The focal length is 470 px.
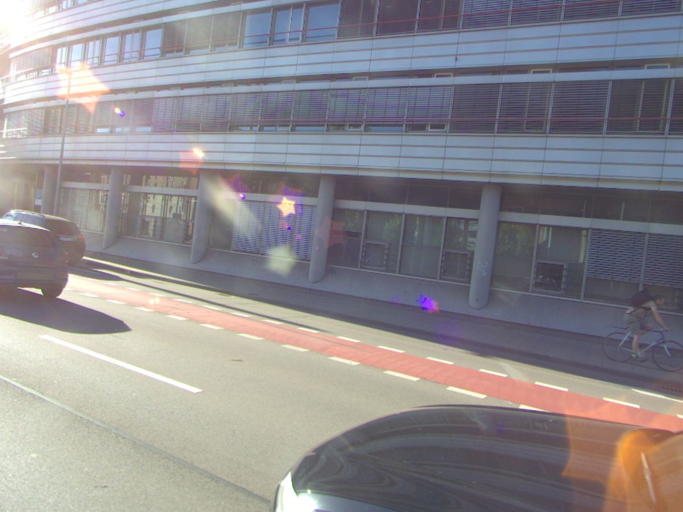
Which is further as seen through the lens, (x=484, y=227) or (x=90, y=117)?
(x=90, y=117)

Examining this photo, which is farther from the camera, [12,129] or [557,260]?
[12,129]

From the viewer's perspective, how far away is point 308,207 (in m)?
18.7

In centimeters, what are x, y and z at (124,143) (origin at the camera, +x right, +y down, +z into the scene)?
(-1014, -504, 2198)

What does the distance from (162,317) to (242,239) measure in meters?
10.8

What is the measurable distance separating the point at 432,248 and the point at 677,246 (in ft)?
23.6

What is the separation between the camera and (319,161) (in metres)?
17.3

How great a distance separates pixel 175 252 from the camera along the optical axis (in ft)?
69.9

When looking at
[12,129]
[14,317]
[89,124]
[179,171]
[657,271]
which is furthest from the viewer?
[12,129]

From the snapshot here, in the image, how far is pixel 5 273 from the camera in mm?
8507

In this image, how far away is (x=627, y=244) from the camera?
46.7ft

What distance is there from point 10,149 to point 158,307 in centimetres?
2389

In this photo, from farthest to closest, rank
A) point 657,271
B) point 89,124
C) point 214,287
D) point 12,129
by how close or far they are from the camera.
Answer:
1. point 12,129
2. point 89,124
3. point 214,287
4. point 657,271

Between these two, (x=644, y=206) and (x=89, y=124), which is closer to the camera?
(x=644, y=206)

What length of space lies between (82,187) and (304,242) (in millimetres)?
14474

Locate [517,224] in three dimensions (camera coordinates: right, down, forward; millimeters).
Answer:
(5810, -998, 15664)

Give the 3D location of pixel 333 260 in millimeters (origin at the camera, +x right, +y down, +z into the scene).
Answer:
(-304, 172, 18302)

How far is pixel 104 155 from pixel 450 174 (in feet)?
55.2

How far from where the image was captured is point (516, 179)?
14.6 meters

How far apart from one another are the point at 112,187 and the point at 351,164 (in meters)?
13.2

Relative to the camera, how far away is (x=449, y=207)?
1659 centimetres

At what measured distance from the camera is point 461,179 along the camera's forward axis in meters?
15.2

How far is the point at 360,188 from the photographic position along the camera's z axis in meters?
18.0
